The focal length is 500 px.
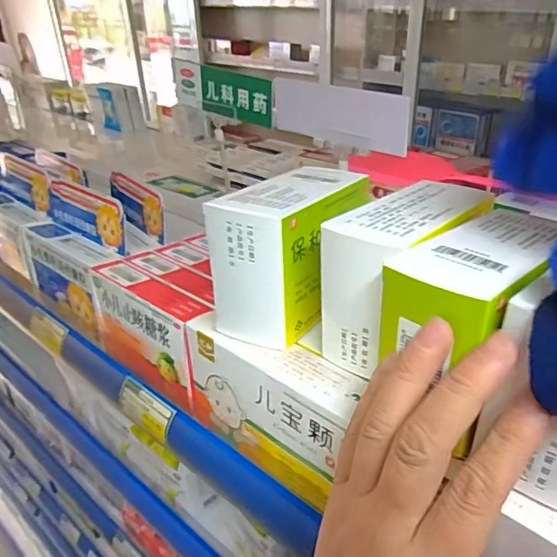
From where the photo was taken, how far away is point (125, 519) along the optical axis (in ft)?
2.309

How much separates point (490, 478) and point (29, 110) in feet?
7.180

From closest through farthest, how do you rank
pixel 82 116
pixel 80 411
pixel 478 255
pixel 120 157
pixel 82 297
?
pixel 478 255
pixel 82 297
pixel 80 411
pixel 120 157
pixel 82 116

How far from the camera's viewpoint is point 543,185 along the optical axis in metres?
0.225

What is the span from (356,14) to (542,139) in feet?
6.318

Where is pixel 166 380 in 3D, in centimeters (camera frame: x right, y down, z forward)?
(-8.8, 8.5, 41.4)

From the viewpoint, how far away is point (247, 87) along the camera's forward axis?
726 millimetres

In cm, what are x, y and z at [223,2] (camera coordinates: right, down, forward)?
(-22.6, -125.4, 252.6)

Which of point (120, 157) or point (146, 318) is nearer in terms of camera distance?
point (146, 318)

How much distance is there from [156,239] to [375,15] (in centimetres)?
161.1

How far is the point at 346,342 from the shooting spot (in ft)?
0.958

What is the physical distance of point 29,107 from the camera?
2.021 m

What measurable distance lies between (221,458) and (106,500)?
0.463 meters

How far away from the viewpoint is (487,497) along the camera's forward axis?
0.166 m

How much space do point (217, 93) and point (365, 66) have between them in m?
1.294

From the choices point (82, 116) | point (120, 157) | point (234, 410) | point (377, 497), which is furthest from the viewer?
point (82, 116)

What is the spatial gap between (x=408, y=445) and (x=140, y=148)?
149.3 cm

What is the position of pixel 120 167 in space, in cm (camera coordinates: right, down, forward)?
(-43.8, -30.5, 155.7)

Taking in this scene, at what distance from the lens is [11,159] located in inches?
24.98

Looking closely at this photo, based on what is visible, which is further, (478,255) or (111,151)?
(111,151)

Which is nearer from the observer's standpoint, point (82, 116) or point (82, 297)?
point (82, 297)

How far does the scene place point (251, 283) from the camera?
314 millimetres

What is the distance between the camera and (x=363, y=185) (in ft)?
1.214
